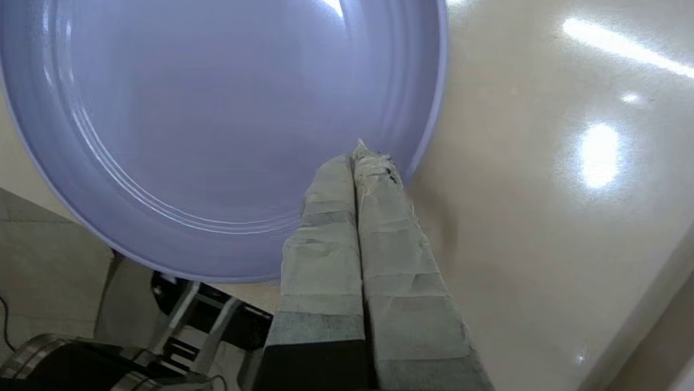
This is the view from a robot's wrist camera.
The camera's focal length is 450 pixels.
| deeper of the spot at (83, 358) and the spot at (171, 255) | The spot at (83, 358). |
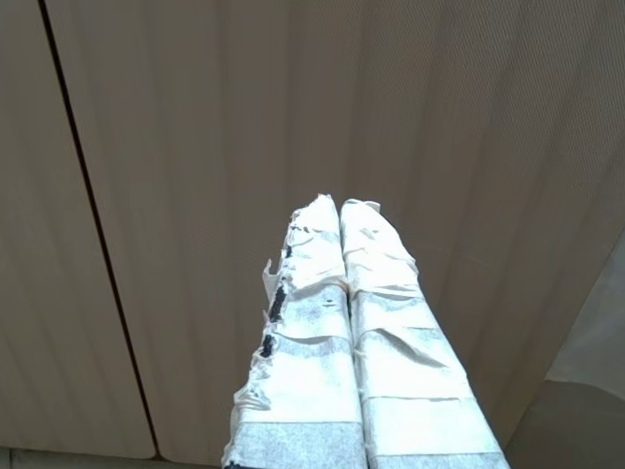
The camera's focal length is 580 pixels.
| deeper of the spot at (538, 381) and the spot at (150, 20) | The spot at (538, 381). |
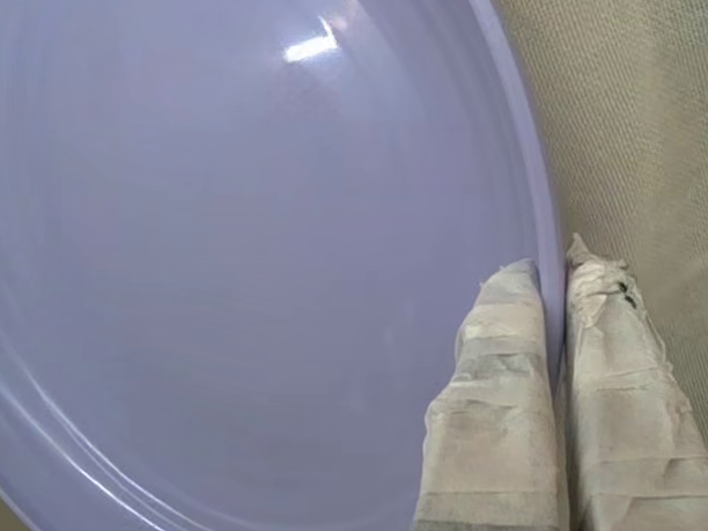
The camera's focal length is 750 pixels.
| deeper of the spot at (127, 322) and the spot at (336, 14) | The spot at (127, 322). |
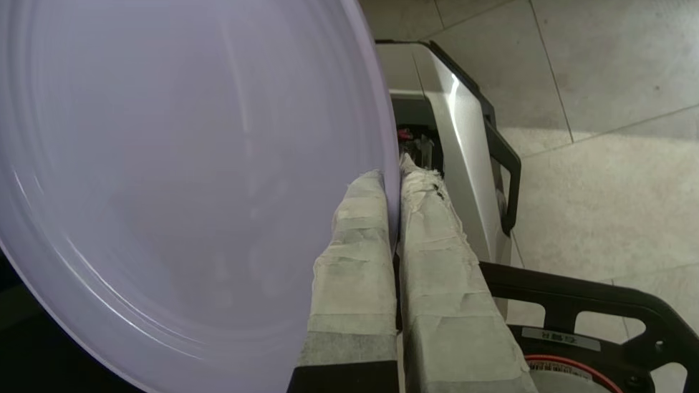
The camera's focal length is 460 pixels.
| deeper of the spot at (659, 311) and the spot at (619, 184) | The spot at (619, 184). |
